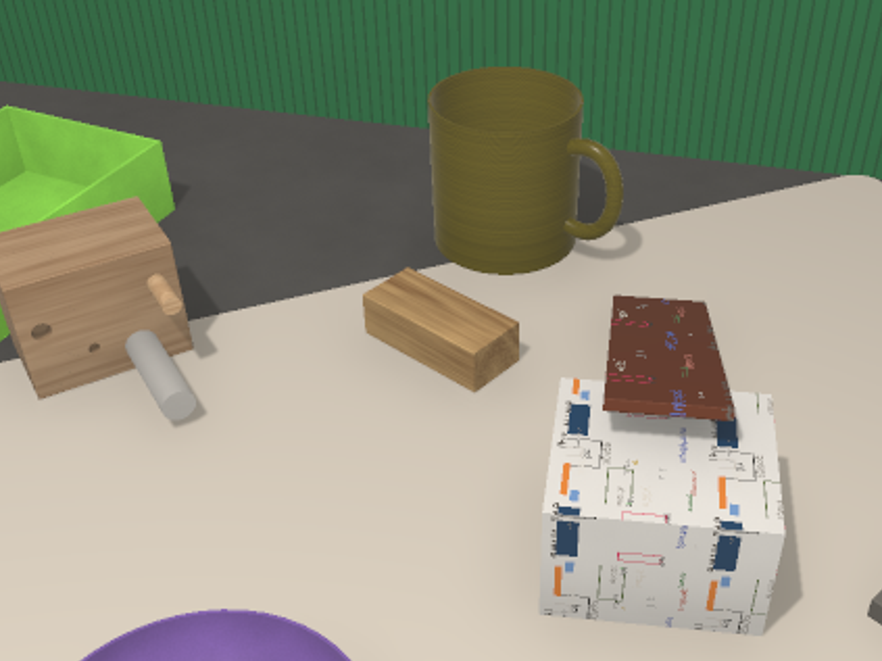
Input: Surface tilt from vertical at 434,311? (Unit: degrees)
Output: ~90°
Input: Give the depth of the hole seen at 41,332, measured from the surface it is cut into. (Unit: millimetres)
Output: ~8 mm
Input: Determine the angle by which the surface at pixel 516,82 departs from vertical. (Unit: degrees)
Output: ~0°
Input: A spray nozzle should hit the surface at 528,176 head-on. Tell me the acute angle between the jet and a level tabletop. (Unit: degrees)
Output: ~0°
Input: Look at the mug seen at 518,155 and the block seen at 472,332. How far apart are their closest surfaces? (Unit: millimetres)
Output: ~49 mm
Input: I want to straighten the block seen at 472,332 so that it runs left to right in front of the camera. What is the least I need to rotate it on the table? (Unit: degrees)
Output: ~43°
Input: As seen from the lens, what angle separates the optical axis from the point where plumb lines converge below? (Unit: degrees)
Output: ~54°
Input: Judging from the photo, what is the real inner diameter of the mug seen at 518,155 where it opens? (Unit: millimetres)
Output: ~87 mm
